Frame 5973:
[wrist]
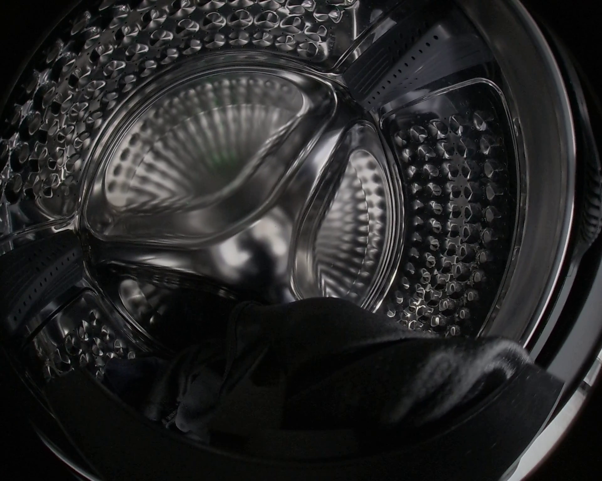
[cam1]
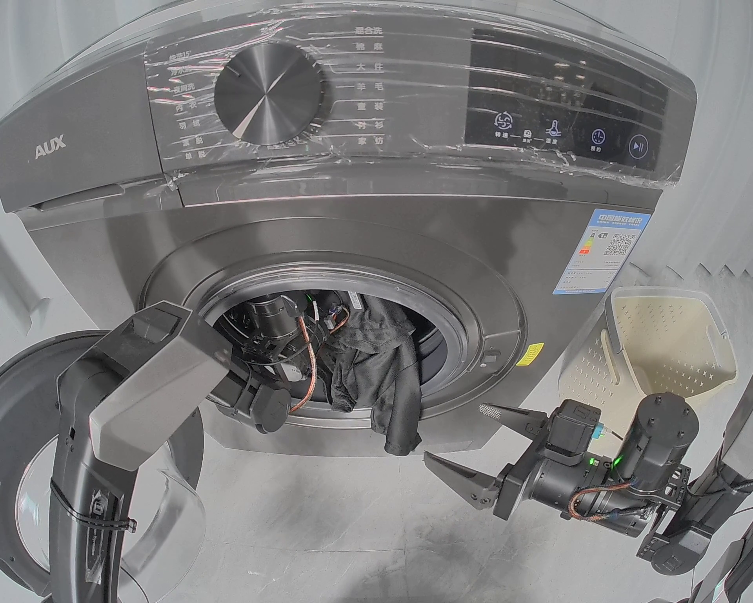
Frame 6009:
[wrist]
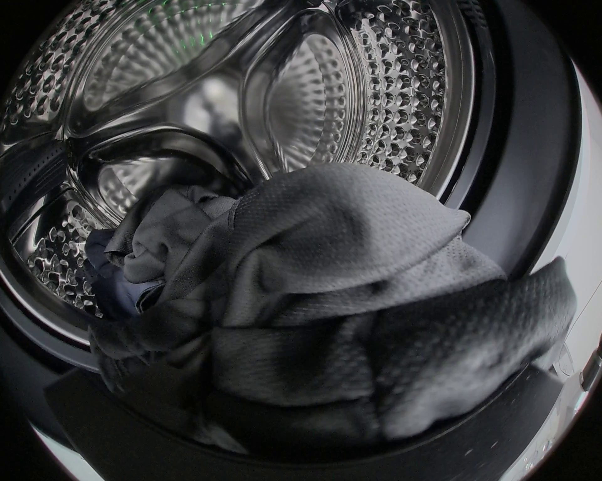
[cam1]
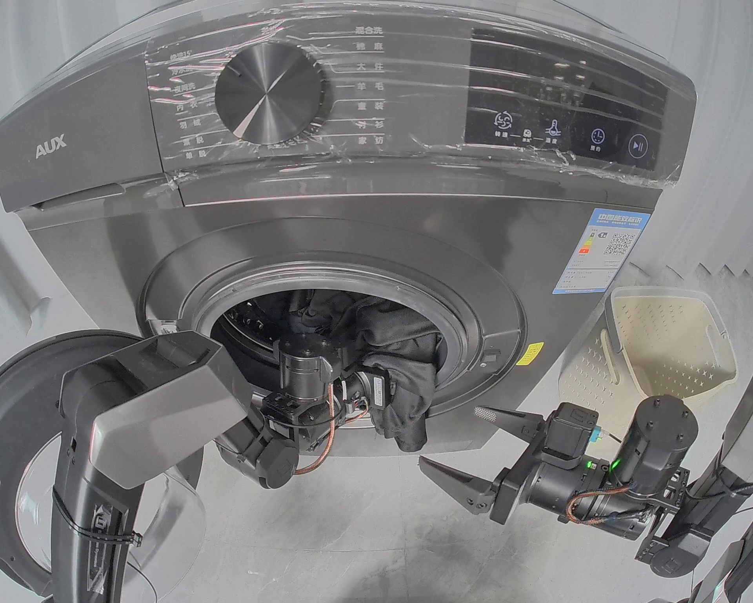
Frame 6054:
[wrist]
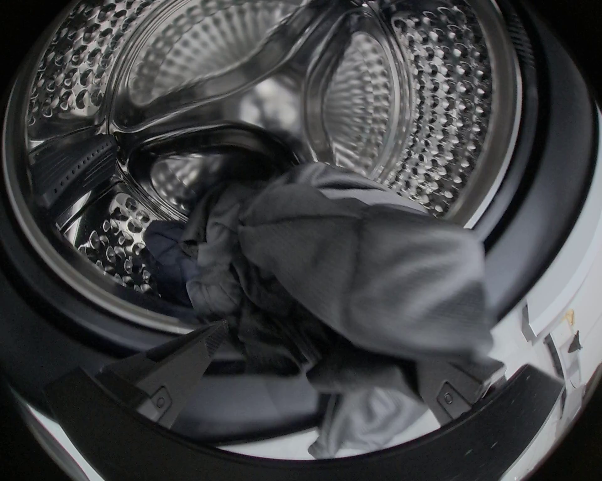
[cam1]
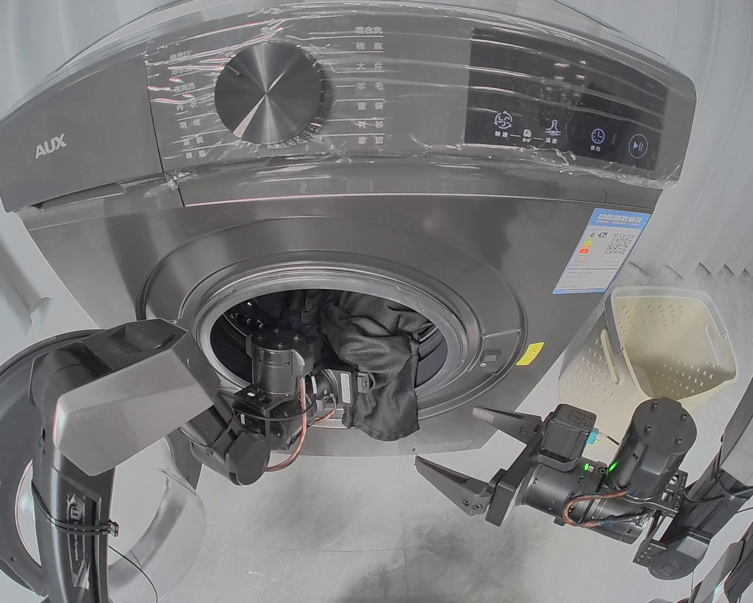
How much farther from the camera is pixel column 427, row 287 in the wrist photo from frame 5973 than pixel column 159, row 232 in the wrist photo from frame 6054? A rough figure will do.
3 cm
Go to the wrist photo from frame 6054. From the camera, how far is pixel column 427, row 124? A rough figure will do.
~19 cm
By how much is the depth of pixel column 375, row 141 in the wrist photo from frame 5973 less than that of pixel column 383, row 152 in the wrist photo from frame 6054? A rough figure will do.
7 cm
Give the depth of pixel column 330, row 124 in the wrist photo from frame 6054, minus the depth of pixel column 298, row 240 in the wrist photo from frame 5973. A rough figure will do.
4 cm
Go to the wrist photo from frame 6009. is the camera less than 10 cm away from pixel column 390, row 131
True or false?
false
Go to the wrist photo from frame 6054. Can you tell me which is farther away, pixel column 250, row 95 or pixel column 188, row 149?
pixel column 188, row 149
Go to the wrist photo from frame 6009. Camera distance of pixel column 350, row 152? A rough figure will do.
~28 cm
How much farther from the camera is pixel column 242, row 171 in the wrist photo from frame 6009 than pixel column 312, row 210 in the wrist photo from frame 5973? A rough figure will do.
3 cm
